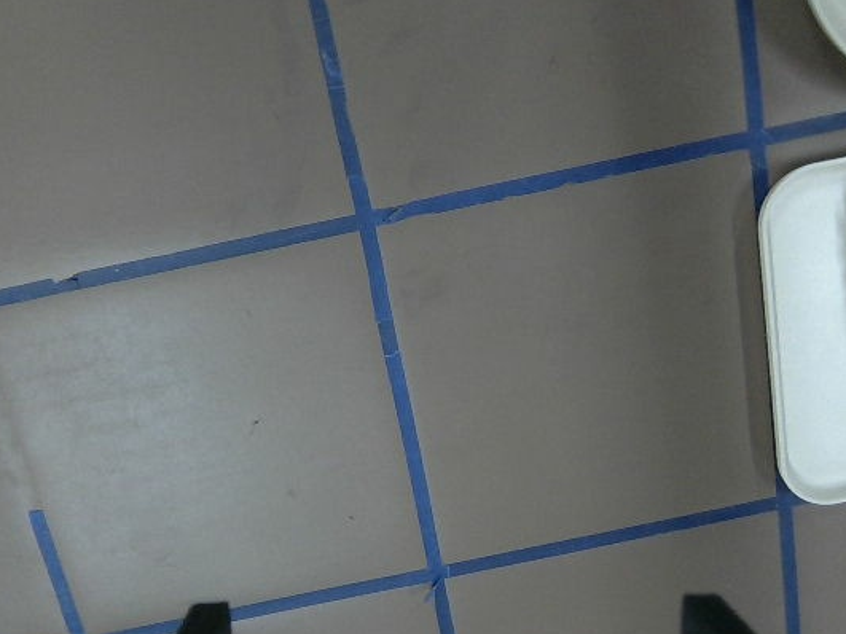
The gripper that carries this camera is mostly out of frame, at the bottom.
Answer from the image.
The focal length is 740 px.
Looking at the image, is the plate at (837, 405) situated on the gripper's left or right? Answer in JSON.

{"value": "right"}

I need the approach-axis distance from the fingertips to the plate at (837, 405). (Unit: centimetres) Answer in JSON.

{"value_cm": 32.2}

